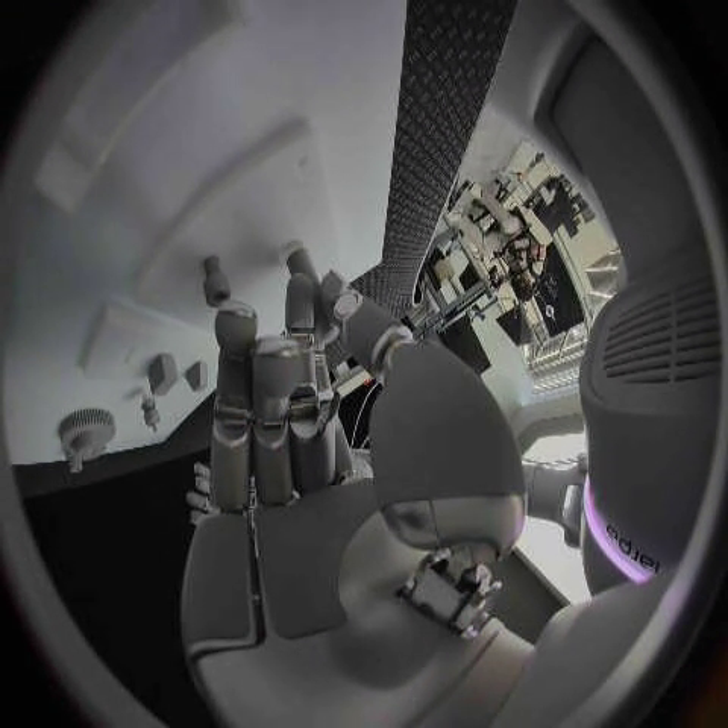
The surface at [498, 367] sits 3.141 m from the camera.
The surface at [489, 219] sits 1.950 m from the camera.
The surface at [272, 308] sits 0.171 m from the camera.
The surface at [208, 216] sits 0.070 m from the camera.
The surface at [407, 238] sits 0.222 m from the camera.
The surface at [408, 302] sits 0.500 m from the camera.
